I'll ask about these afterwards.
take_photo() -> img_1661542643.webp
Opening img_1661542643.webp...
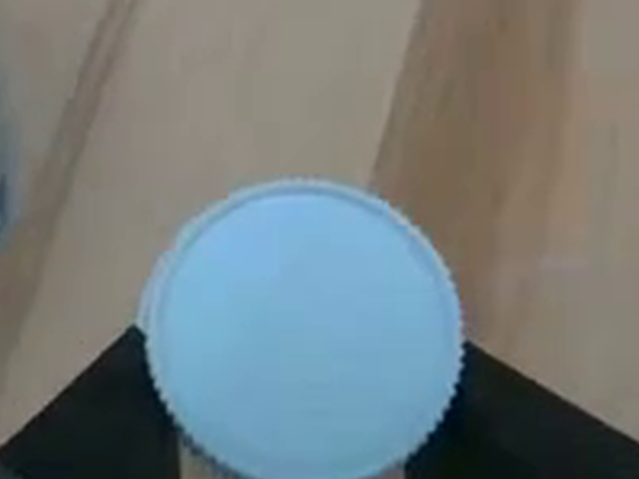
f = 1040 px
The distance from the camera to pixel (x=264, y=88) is 158 millimetres.
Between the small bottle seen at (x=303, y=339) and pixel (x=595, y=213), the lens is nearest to the small bottle seen at (x=303, y=339).
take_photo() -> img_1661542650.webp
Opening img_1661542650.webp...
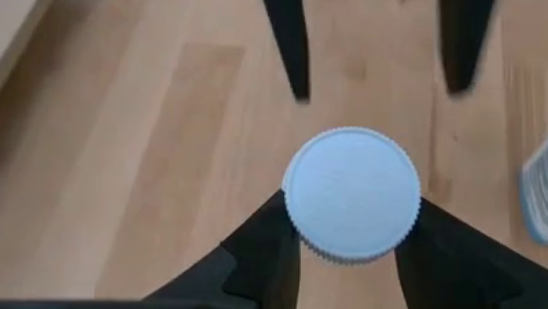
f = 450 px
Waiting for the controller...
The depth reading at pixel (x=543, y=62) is 292 millimetres.
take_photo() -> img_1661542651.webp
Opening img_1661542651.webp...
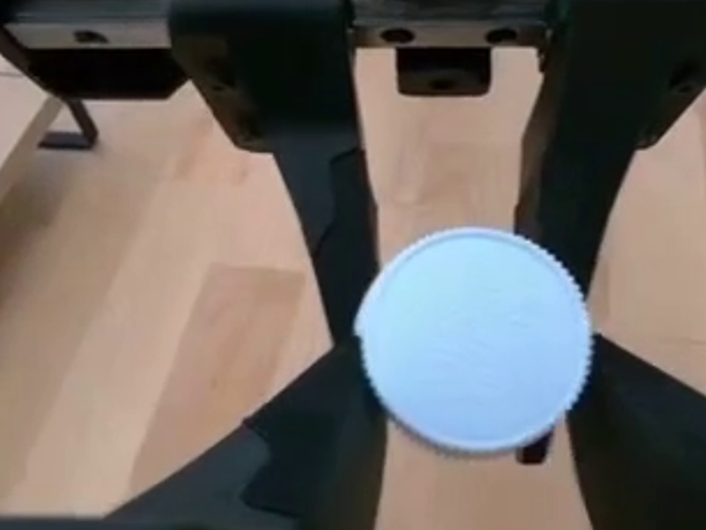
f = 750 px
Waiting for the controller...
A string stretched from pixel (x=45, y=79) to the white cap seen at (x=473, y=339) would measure 124 millimetres.
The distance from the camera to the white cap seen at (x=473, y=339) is 83 millimetres.
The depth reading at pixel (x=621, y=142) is 120 millimetres.
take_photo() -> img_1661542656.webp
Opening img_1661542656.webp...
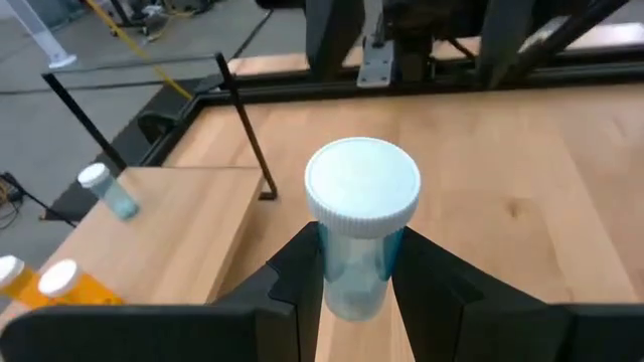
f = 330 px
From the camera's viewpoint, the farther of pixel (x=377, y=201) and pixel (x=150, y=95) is pixel (x=150, y=95).
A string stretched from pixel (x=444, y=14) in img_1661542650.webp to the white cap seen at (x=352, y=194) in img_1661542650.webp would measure 63 millimetres.
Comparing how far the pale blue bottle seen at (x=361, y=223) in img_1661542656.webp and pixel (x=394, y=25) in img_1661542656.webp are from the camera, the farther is pixel (x=394, y=25) in img_1661542656.webp.
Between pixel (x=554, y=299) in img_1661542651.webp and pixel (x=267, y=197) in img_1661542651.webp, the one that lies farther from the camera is pixel (x=267, y=197) in img_1661542651.webp.
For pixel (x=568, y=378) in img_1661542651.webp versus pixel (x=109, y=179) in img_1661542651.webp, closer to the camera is pixel (x=568, y=378) in img_1661542651.webp.
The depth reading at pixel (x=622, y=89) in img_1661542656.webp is 414 millimetres.
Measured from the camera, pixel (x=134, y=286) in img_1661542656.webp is 286 millimetres away.
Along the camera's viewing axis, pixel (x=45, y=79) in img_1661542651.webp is 165 millimetres out.
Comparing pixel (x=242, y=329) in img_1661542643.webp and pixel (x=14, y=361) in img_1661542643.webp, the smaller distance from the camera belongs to pixel (x=242, y=329) in img_1661542643.webp.
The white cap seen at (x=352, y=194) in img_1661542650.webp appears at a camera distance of 83 millimetres.
